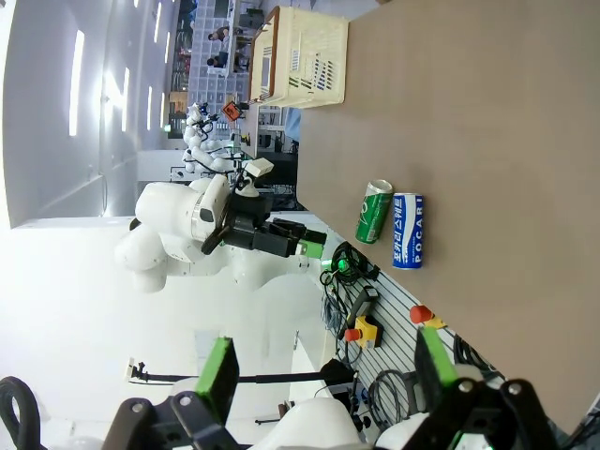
At full length, the blue can located at (407, 203) measures close to 13 cm.
The width across the green can located at (380, 191) works out to 5 cm.
In camera coordinates, the blue can located at (407, 203) has a depth of 56 cm.
Measured in 3D, the distance from the blue can located at (407, 203) to the green can located at (380, 191) is 10 cm.
Comparing the basket located at (298, 46) with the green can located at (380, 191), the object at greater depth is the basket.
Measured along its longest side, the green can located at (380, 191) is about 14 cm.
